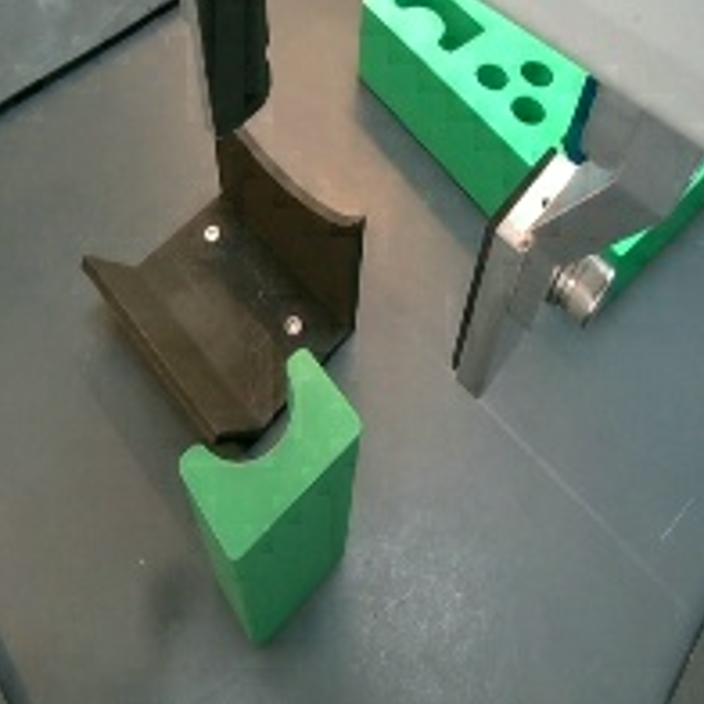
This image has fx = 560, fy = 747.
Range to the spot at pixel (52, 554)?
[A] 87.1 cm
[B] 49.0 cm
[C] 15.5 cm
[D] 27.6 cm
[D] 27.6 cm

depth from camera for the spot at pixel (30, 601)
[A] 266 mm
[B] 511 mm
[A] 266 mm

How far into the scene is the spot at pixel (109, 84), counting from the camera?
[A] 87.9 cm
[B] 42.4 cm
[B] 42.4 cm

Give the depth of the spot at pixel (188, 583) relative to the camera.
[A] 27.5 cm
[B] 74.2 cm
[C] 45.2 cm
[A] 27.5 cm

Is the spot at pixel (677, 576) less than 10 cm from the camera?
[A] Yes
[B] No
[B] No

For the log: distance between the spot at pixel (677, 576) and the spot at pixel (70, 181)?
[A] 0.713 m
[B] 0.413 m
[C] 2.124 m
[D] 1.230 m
[B] 0.413 m

